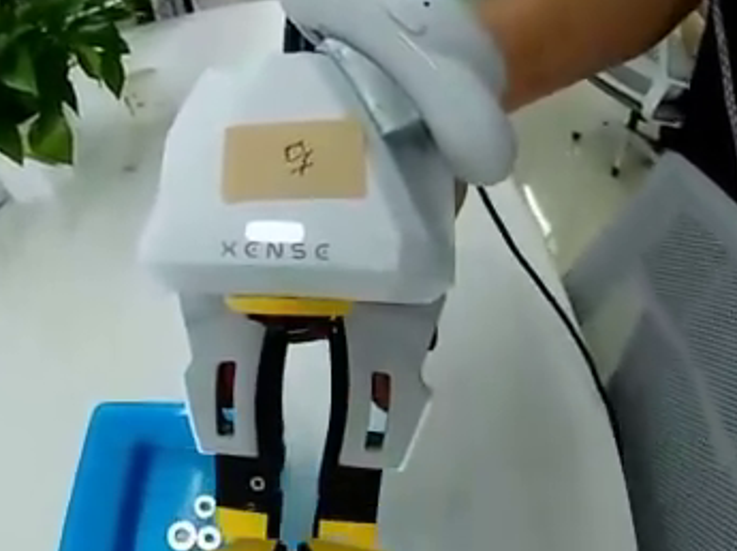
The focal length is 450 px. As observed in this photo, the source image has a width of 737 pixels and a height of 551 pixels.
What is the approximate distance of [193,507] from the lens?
244 mm

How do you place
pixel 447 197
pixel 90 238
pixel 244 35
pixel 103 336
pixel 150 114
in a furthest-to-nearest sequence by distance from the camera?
pixel 244 35
pixel 150 114
pixel 90 238
pixel 103 336
pixel 447 197

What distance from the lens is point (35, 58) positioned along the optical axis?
0.330 metres

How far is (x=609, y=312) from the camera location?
365mm

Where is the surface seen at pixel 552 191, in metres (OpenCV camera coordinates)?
(0.774, -0.365, 1.764)

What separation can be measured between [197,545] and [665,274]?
1.311 feet

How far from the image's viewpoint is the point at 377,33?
3.04 inches

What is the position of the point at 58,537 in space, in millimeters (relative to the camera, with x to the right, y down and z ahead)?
(-210, 178, 217)

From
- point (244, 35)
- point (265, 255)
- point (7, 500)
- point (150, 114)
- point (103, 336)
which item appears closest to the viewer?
point (265, 255)

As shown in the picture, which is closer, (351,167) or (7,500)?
(351,167)

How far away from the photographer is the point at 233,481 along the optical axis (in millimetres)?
144

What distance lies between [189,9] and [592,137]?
200.8 cm

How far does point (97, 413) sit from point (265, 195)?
23.7 centimetres

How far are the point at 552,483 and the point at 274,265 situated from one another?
27.2 centimetres

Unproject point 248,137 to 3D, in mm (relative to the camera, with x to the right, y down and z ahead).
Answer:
(-21, -26, 80)

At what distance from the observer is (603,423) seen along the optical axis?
0.294m

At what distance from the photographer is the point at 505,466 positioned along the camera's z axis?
0.898ft

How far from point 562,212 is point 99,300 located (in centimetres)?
167.3

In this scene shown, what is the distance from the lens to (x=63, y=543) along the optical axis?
17.4 cm

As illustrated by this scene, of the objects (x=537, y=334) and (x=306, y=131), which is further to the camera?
(x=537, y=334)

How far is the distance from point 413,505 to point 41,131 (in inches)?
21.10

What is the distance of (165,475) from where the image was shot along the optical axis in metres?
0.258

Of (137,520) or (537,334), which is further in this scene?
(537,334)
